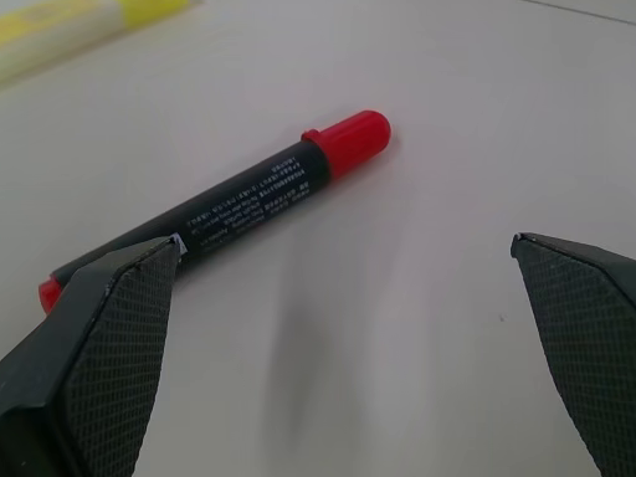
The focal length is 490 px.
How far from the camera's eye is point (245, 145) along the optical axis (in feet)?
0.594

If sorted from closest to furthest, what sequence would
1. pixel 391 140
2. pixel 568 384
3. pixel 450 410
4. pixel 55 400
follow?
1. pixel 55 400
2. pixel 568 384
3. pixel 450 410
4. pixel 391 140

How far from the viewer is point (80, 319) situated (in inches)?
2.50

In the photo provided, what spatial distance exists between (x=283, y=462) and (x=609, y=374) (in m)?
0.078

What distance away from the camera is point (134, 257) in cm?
8.0

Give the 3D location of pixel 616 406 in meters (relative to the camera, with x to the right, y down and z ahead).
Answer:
(0.043, 0.024, 0.072)

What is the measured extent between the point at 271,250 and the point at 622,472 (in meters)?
0.107

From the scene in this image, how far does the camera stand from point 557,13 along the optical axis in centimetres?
25.0

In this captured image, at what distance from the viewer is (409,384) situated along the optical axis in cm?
13.4

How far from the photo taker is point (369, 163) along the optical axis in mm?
180

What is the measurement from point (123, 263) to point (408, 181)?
0.395 ft

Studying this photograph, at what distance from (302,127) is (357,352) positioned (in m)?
0.091

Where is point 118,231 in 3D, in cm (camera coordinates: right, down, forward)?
(-6.5, -0.2, 15.7)

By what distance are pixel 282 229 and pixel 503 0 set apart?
0.189 meters

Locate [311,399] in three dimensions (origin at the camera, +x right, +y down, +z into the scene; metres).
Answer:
(-0.002, 0.042, 0.130)

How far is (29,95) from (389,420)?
0.596 ft

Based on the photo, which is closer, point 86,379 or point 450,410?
point 86,379

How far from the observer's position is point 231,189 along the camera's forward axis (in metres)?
0.154

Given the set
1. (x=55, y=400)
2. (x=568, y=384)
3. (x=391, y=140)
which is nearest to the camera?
(x=55, y=400)

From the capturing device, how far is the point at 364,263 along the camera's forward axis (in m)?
0.156

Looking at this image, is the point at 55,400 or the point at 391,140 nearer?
the point at 55,400

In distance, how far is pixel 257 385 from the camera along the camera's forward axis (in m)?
0.131

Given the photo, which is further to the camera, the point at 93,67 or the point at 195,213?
the point at 93,67
